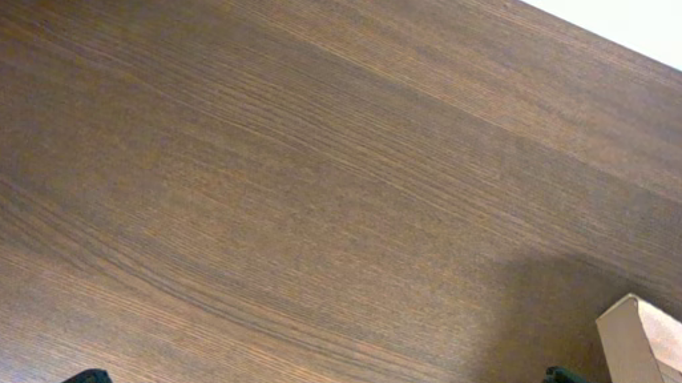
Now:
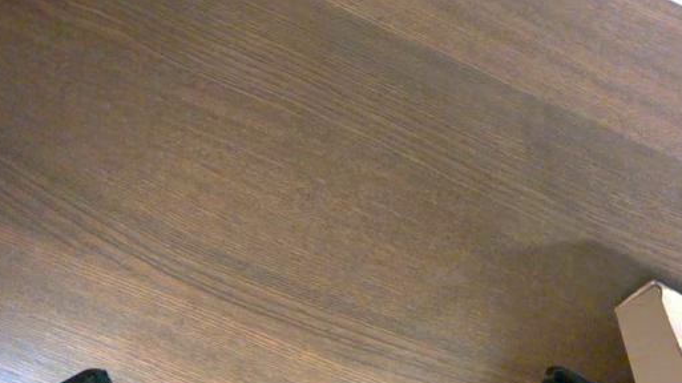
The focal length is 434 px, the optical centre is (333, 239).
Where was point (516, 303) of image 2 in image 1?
[496, 319]
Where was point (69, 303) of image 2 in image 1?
[75, 322]
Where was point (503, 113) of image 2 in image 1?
[478, 145]
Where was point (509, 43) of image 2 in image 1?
[482, 82]
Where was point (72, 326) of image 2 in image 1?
[77, 344]
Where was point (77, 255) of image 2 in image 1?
[84, 277]
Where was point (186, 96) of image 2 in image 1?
[189, 130]
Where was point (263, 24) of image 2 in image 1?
[260, 67]
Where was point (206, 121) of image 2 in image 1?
[207, 153]
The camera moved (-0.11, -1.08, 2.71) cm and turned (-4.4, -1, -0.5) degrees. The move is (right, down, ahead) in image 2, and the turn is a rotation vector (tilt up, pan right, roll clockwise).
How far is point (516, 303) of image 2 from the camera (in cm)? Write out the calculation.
Match in image 1: (496, 319)
Lens distortion: small
Corrected for the turn = (496, 319) rotated by (4.4, 1, 0.5) degrees = (502, 287)
Disparity in y = 287 - 303 = -16 px
Pixels from centre = 287 - 239 = 48 px
Depth = (focal length * move down - pixels from centre * move ahead) / disparity = (434 * (-1.08) - 48 * 2.71) / (-16) = (-468.72 - 130.08) / (-16) = -598.8 / (-16) = 37.4 cm
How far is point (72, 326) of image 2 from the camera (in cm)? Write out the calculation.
Match in image 1: (77, 344)
Lens distortion: small
Corrected for the turn = (77, 344) rotated by (4.4, 1, 0.5) degrees = (90, 306)
Disparity in y = 306 - 326 = -20 px
Pixels from centre = 306 - 239 = 67 px
Depth = (focal length * move down - pixels from centre * move ahead) / disparity = (434 * (-1.08) - 67 * 2.71) / (-20) = (-468.72 - 181.57) / (-20) = -650.29 / (-20) = 32.5 cm
